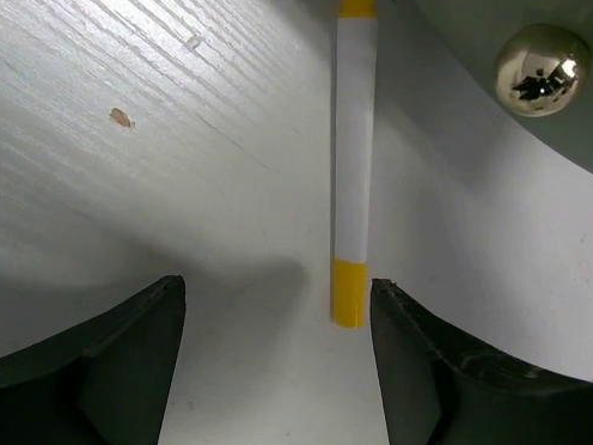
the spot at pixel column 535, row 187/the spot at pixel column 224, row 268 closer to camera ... spot at pixel column 224, row 268
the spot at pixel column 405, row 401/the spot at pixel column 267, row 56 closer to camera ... spot at pixel column 405, row 401
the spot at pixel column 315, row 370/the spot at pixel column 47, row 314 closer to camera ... spot at pixel column 47, row 314
